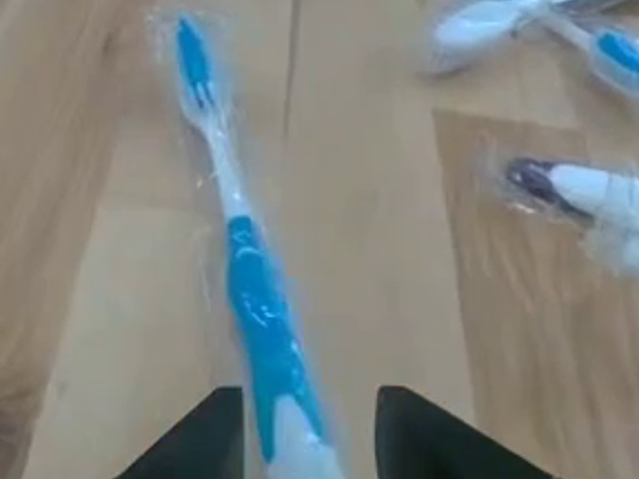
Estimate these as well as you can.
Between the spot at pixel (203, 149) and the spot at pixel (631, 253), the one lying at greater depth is the spot at pixel (203, 149).
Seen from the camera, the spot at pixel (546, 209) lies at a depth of 200 millimeters.
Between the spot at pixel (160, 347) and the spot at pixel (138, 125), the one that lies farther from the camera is the spot at pixel (138, 125).
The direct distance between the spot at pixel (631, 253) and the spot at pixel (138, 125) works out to 123 millimeters.
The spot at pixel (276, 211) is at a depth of 181 millimeters.
